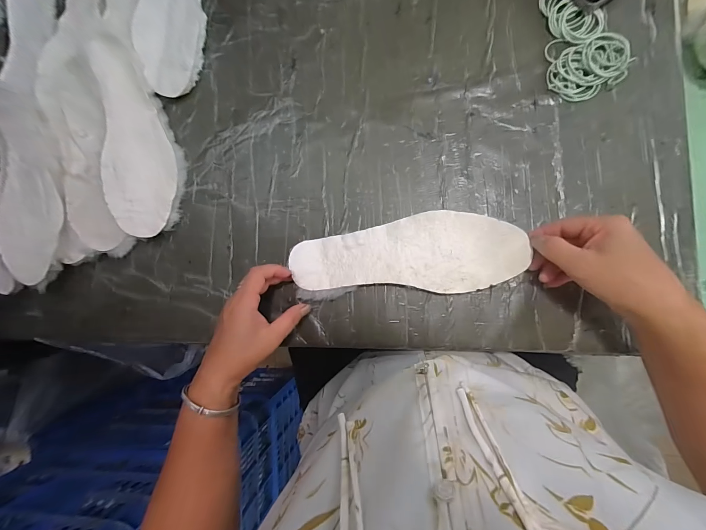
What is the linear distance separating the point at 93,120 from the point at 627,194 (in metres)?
0.691

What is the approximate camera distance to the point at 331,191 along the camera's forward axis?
1.281 ft

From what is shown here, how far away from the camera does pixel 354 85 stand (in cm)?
39.5

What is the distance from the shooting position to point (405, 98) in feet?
1.244

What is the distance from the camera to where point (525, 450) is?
198 millimetres

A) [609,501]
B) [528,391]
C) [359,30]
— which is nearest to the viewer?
[609,501]

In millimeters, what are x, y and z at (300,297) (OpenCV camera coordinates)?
(-64, 40, 369)

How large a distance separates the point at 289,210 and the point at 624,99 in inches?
16.05

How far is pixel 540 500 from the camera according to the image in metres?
0.177

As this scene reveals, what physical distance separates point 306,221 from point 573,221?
0.298 metres

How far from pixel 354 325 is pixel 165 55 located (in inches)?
17.95

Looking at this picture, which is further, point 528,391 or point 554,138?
point 554,138

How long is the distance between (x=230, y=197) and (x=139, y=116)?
16.9 centimetres

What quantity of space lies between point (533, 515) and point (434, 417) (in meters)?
0.073

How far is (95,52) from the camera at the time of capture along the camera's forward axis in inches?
15.69

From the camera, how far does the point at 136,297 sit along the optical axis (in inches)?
16.11

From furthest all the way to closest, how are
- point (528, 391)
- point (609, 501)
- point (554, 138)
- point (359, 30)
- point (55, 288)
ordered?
point (55, 288), point (359, 30), point (554, 138), point (528, 391), point (609, 501)

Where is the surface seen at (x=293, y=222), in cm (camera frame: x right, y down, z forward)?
(-7.8, -5.6, 39.6)

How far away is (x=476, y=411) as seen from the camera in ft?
0.742

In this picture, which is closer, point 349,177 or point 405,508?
point 405,508

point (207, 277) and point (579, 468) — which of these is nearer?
point (579, 468)

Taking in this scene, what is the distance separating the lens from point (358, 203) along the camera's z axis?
1.253ft

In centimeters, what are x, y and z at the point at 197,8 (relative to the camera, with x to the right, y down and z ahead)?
(-22.2, -36.5, 42.6)
